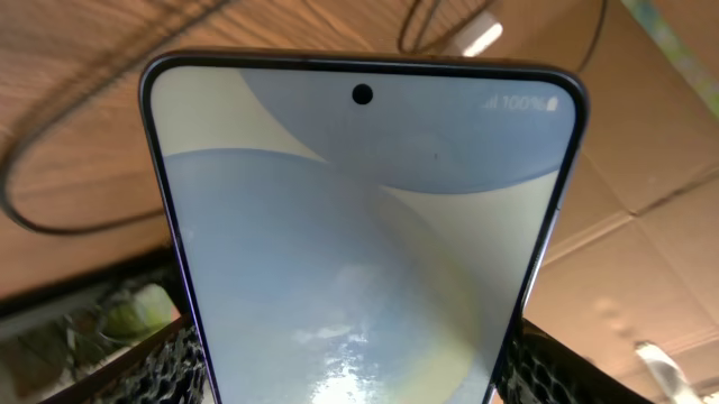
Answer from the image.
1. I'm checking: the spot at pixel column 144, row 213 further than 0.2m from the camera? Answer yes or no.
Yes.
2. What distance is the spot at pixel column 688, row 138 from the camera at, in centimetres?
Approximately 74.9cm.
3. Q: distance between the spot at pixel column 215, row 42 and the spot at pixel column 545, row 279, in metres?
Approximately 0.892m.
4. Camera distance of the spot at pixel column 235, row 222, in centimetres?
Approximately 7.1cm.
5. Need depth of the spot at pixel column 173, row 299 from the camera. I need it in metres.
Approximately 0.486m.
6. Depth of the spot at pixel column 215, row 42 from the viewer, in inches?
Approximately 8.2in.
